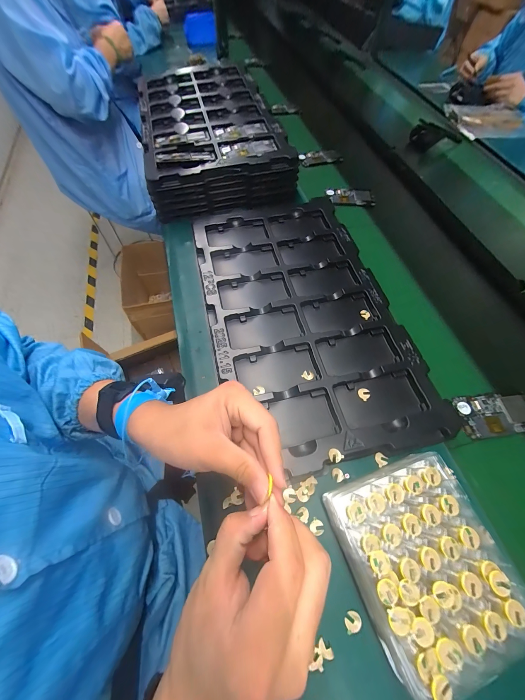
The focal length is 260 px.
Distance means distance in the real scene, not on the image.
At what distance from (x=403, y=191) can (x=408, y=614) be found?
0.882 metres

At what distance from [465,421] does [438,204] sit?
567mm

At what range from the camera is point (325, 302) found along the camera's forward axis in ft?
1.618

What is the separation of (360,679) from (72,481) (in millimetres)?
356

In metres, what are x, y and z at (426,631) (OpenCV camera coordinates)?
(0.152, 0.261, 0.238)

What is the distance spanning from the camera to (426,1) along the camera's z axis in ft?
4.196

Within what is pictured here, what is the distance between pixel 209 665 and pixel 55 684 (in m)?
0.131

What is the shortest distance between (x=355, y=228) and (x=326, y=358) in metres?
0.370

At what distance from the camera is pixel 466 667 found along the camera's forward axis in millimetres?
233

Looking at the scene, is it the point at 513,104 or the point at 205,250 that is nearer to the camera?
the point at 205,250

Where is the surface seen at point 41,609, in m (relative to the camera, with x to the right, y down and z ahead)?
(-0.159, 0.187, 0.185)

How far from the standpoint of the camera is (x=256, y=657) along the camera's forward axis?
0.132 meters

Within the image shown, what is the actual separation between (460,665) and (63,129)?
136.5cm

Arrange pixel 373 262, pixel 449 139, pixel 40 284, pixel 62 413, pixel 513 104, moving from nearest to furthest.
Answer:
pixel 62 413
pixel 373 262
pixel 449 139
pixel 513 104
pixel 40 284

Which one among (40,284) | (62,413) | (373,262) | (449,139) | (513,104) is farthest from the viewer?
(40,284)

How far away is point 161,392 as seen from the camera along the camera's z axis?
28.8cm

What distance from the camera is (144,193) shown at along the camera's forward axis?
3.180ft

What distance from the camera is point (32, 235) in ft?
4.496

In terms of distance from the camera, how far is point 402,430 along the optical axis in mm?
375

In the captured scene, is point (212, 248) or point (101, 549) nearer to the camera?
point (101, 549)

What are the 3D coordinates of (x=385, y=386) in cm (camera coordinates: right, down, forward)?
(19.8, 5.9, 41.6)

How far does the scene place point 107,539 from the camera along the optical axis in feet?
0.873

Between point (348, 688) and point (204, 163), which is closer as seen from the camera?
point (348, 688)
